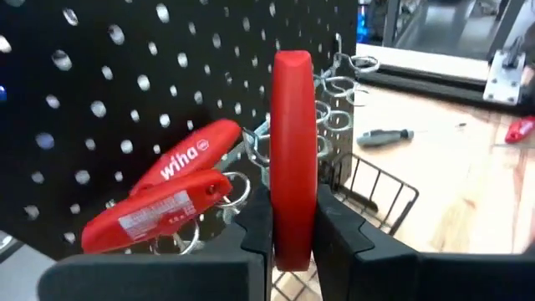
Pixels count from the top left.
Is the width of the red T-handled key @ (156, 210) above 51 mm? No.
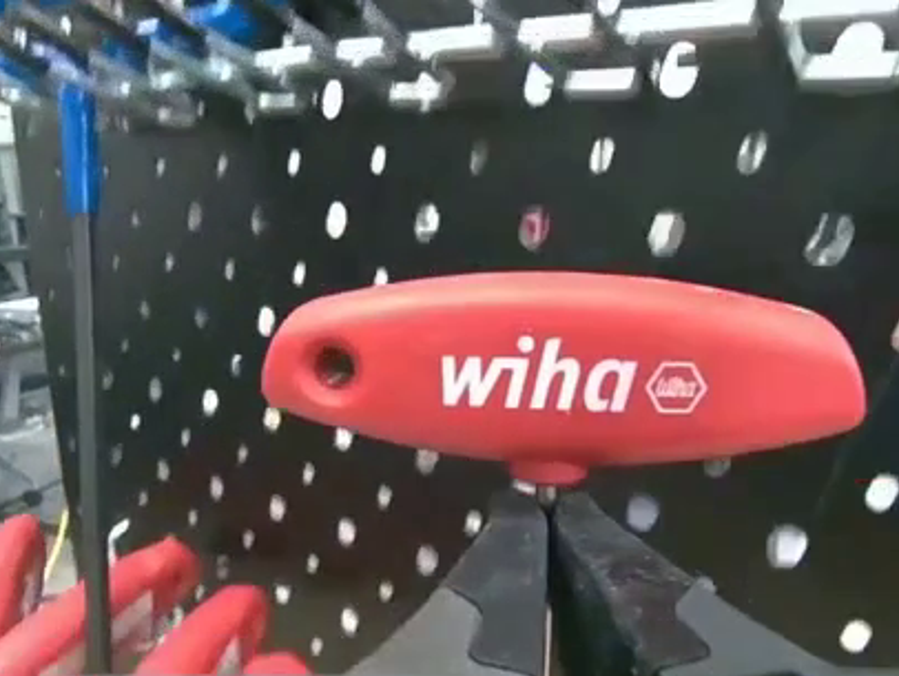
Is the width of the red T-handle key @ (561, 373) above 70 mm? No.
